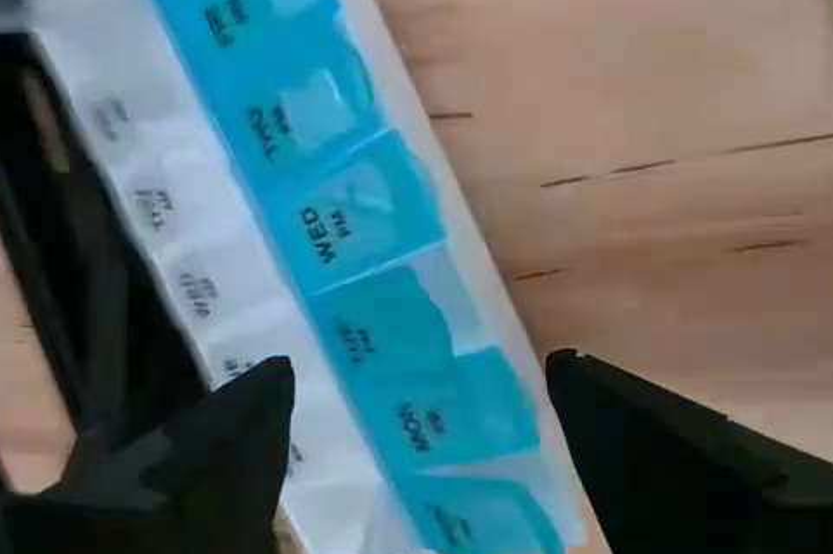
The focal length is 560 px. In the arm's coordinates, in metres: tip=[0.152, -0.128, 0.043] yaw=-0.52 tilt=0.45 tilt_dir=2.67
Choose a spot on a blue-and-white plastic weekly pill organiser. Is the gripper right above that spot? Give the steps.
Blue-and-white plastic weekly pill organiser: at (342, 260)
Where the gripper would land: (493, 297)
Gap right in the picture ≈ -0.039 m
Gap up in the picture ≈ 0.009 m
Picture right, in the arm's axes = (cos(yaw), sin(yaw)) = (cos(-0.52), sin(-0.52)) = (0.868, -0.497)
Picture up, in the arm's axes = (-sin(yaw), cos(yaw)) = (0.497, 0.868)
Move = gap right × picture right + gap up × picture up = -0.039 × (0.868, -0.497) + 0.009 × (0.497, 0.868) = (-0.029, 0.027) m
New position = tip + move = (0.152, -0.128) + (-0.029, 0.027) = (0.123, -0.101) m
Length of the move = √((-0.029)² + 0.027²) = 0.040 m
Lined up (within 0.02 m)? 0.040 ≥ 0.02, so no
